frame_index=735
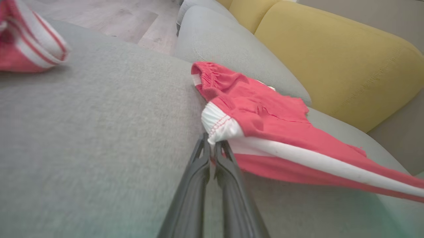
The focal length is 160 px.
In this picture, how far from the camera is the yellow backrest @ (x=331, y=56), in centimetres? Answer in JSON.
{"result_cm": 69.7}
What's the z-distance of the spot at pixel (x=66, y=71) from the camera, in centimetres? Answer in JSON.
{"result_cm": 16.9}
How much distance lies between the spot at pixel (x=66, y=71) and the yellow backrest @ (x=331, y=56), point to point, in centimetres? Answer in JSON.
{"result_cm": 90.1}
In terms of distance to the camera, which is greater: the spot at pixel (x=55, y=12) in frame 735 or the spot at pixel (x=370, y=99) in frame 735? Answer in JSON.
{"result": "spot at pixel (x=55, y=12) in frame 735"}
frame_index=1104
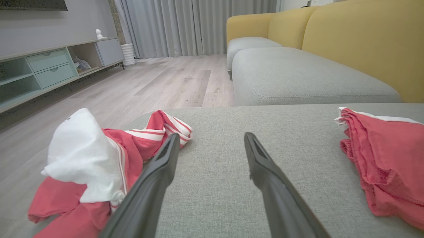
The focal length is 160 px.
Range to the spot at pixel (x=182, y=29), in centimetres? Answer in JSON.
{"result_cm": 328.0}
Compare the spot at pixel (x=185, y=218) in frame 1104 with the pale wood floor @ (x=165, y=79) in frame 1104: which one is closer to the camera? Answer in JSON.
{"result": "spot at pixel (x=185, y=218) in frame 1104"}
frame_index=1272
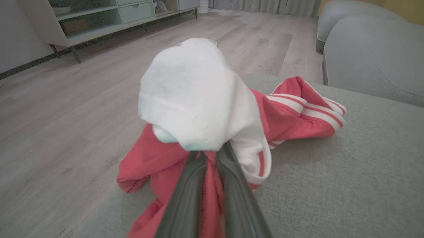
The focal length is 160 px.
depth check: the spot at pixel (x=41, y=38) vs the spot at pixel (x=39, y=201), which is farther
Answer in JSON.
{"result": "spot at pixel (x=41, y=38)"}
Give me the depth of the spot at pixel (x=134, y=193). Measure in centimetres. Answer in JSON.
{"result_cm": 16.5}
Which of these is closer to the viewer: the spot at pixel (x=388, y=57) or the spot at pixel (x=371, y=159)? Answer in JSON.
{"result": "spot at pixel (x=371, y=159)"}
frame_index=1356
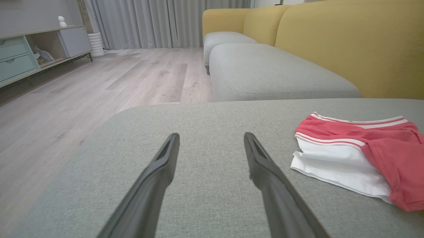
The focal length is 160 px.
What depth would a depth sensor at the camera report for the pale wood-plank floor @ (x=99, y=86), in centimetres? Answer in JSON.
{"result_cm": 158.0}
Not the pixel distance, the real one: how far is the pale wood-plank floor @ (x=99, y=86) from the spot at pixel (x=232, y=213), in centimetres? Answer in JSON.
{"result_cm": 187.1}
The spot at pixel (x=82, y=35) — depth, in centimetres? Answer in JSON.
{"result_cm": 214.9}
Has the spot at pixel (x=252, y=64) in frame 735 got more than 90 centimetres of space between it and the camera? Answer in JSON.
{"result": false}
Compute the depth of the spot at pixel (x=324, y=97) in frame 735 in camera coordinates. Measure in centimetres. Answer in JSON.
{"result_cm": 68.1}
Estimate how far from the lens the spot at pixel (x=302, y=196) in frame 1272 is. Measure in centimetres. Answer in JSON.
{"result_cm": 14.6}
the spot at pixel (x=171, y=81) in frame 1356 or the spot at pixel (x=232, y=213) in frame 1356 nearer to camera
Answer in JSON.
{"result": "spot at pixel (x=232, y=213) in frame 1356"}
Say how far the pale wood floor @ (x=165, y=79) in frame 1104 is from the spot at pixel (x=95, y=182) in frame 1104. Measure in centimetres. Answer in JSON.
{"result_cm": 202.9}
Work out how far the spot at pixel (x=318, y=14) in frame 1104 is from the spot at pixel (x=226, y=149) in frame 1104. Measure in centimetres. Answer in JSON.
{"result_cm": 146.7}
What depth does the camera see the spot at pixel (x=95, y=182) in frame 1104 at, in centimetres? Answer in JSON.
{"result_cm": 15.1}
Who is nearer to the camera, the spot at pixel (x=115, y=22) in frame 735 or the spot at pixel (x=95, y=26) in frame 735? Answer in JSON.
{"result": "spot at pixel (x=95, y=26) in frame 735"}
